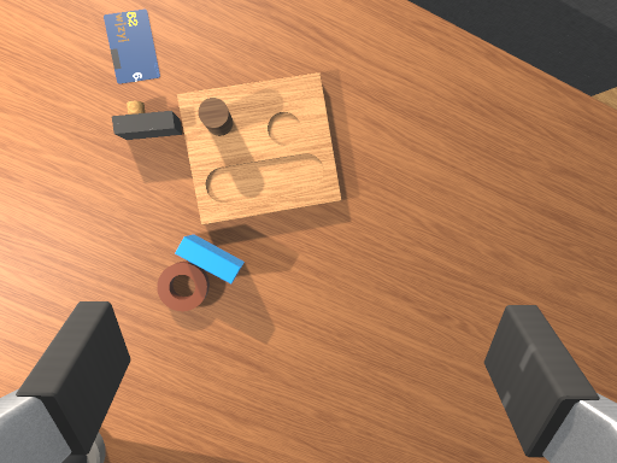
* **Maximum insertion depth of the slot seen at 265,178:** 0.5 cm
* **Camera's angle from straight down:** 5 deg
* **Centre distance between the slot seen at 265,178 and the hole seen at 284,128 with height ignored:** 6.7 cm
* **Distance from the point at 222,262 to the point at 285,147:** 16.3 cm
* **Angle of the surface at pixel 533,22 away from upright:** 0 deg
